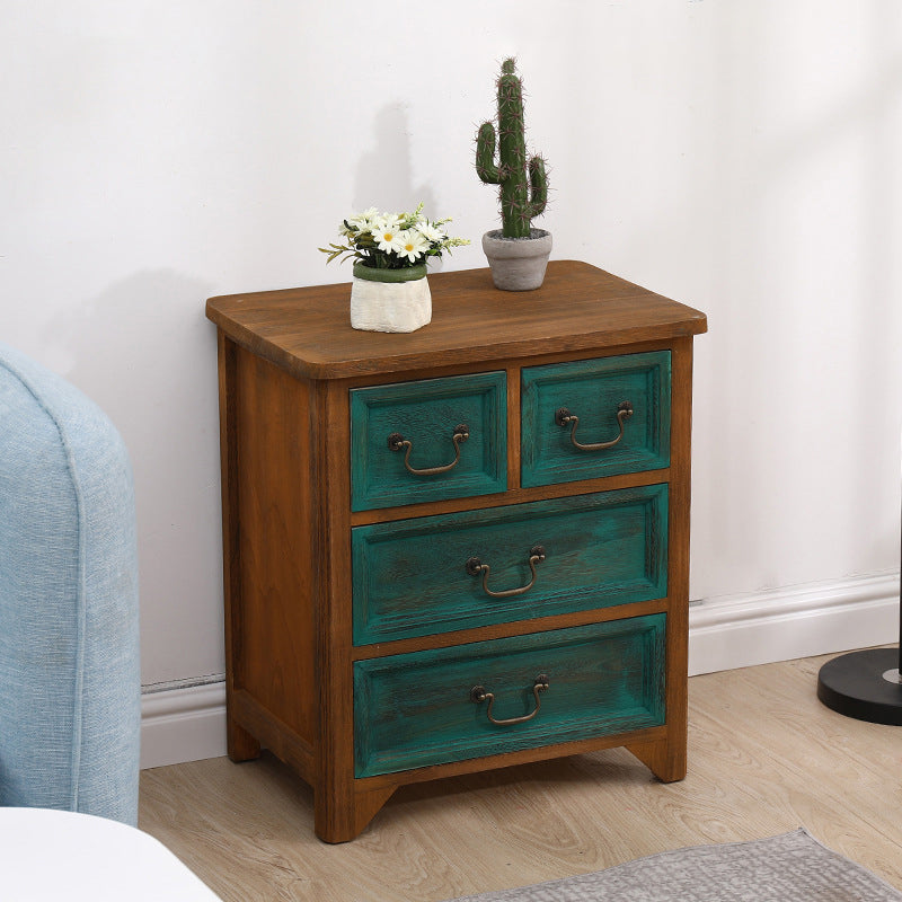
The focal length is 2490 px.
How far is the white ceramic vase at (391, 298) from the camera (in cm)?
356.8
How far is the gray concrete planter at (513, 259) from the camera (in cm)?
393.8
